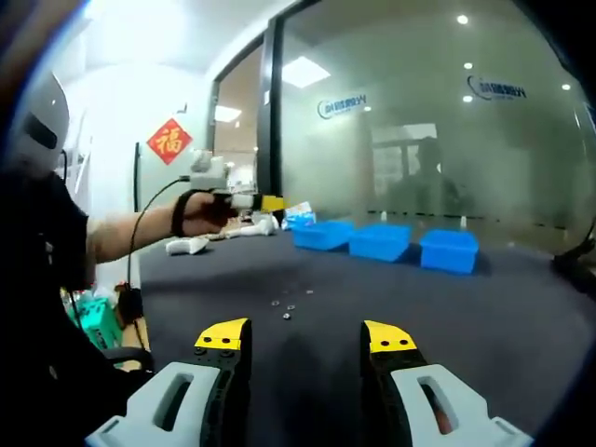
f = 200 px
Estimate how far from the lens pixel x=236, y=71 is.
1276 millimeters
Estimate how far from the lens pixel x=230, y=333 is.
85 millimeters
Estimate how far from the lens pixel x=453, y=266 is.
287 millimeters
